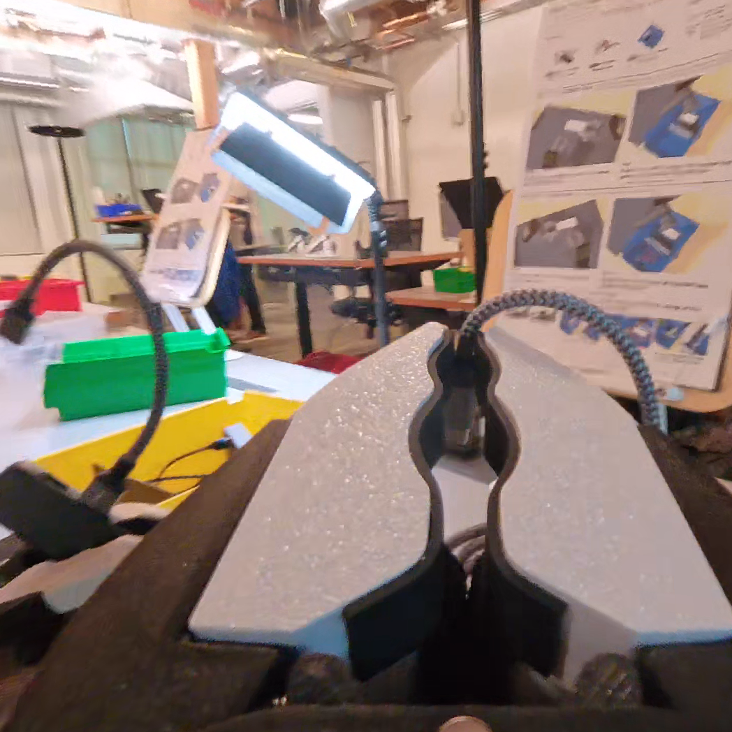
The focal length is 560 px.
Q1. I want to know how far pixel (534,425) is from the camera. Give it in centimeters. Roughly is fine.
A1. 9 cm

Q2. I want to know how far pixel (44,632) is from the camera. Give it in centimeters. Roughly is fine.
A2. 33 cm

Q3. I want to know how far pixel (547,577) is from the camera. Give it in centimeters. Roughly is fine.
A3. 7 cm

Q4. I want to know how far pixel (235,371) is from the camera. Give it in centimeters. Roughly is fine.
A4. 135 cm

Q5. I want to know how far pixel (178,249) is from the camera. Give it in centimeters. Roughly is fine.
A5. 146 cm

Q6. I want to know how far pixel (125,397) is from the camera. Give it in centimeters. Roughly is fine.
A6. 110 cm

